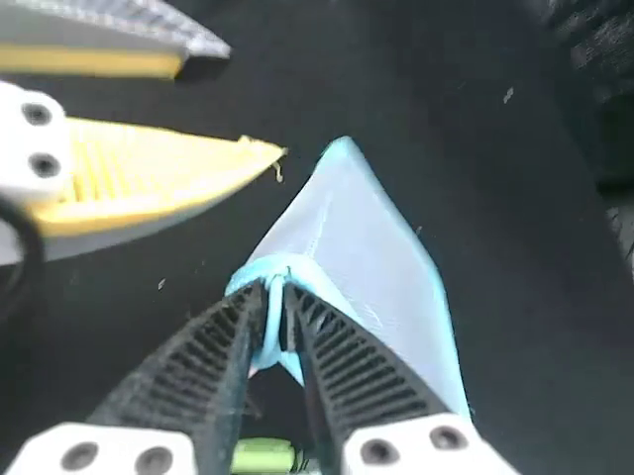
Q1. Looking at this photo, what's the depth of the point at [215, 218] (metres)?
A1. 0.291 metres.

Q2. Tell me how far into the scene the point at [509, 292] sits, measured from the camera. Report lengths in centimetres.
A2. 35.9 centimetres.

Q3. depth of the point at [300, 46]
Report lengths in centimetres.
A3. 33.9 centimetres.

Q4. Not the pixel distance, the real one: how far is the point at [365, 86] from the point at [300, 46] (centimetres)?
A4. 5.8 centimetres.

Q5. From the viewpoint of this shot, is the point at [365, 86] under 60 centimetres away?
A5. Yes.

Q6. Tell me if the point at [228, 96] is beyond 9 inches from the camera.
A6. Yes.

